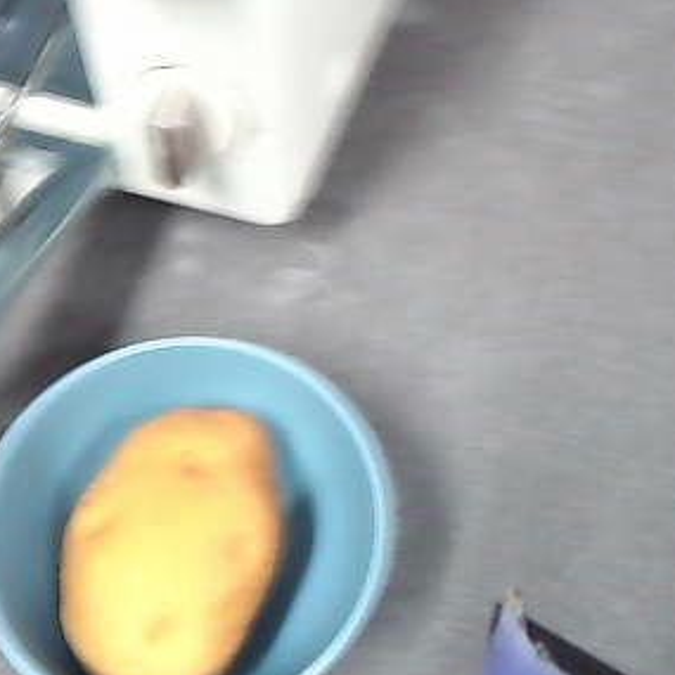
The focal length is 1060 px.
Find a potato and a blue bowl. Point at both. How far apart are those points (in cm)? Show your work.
Potato: pixel (176, 526), depth ≈ 30.5 cm
Blue bowl: pixel (62, 441), depth ≈ 34.3 cm
Gap in the image plane ≈ 4.4 cm
Depth gap = 34.3 - 30.5 = 3.8 cm
Total distance = √(gap in the image plane² + depth gap²) = √(4.4² + 3.8²) = 5.8 cm
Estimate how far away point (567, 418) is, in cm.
36.6
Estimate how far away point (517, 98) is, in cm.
42.8
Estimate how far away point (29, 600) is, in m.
0.322
